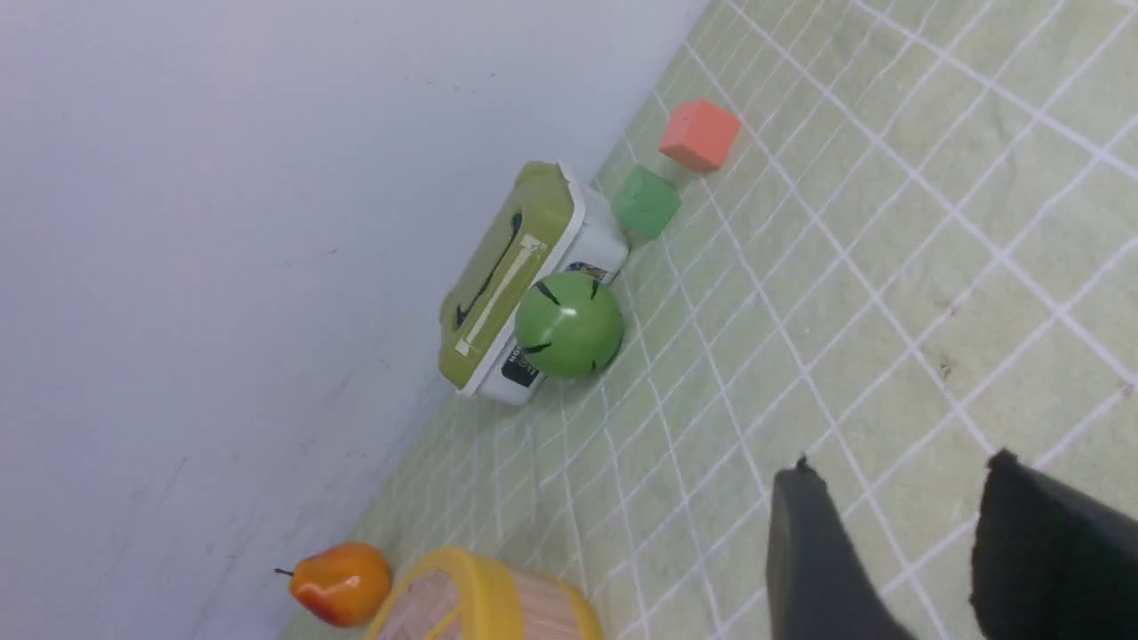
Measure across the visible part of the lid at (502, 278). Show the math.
True span ≈ 19.5 cm
Edges: (445, 375), (566, 173)
Span in pixels = √((566 - 445)² + (375 - 173)²) = 235 px
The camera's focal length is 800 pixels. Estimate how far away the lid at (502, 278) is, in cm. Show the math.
Distance = focal length · true span / span in pixels = 800 · 19.5 / 235 = 66.4 cm
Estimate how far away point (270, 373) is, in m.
0.893
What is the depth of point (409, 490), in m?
0.909
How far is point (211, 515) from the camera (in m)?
0.986
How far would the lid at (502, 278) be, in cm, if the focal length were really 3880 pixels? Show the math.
Distance = focal length · true span / span in pixels = 3880 · 19.5 / 235 = 322.0 cm
